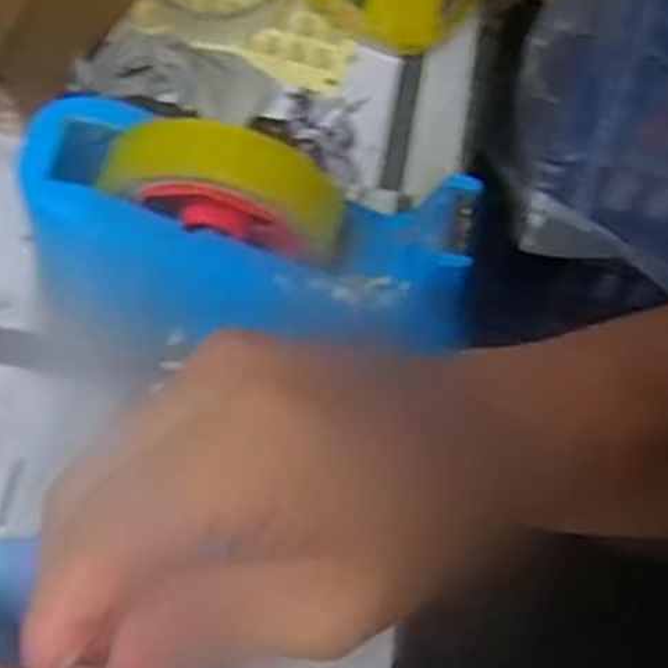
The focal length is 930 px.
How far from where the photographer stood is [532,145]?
565 millimetres

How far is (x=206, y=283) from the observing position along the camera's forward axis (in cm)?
38.5

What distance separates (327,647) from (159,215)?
21.0cm

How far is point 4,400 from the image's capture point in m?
0.435

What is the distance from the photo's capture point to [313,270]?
0.388m

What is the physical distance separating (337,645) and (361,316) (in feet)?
0.657

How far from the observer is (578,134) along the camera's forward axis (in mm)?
558

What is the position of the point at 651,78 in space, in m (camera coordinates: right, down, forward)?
(0.172, -0.140, 0.519)

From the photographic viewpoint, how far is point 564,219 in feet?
1.954

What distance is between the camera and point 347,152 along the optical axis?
19.91 inches

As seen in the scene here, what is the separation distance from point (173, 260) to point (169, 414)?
0.626ft

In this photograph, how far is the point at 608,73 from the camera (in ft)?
1.702

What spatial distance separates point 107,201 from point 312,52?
220 millimetres

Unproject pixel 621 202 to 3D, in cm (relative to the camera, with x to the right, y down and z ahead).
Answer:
(18.7, -8.8, 62.8)

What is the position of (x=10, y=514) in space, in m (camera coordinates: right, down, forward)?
(-0.144, 0.080, 0.408)

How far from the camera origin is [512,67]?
567 millimetres
